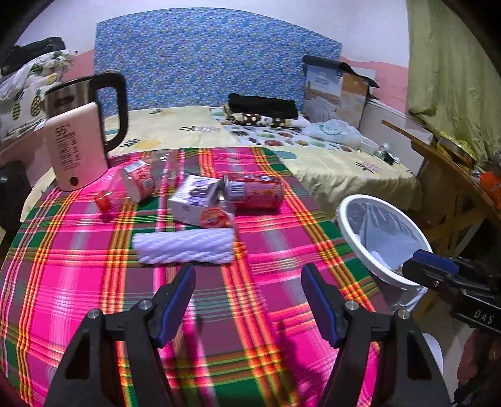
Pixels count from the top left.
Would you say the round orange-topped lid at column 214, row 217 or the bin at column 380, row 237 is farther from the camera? the bin
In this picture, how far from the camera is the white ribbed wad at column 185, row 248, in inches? 7.8 inches
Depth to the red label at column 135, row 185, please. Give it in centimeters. 23.8 centimeters
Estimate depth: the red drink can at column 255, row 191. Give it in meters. 0.260 meters
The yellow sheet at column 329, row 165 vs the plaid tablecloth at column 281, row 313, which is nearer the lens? the plaid tablecloth
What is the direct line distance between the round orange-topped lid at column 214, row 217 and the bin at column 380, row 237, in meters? 0.412 meters
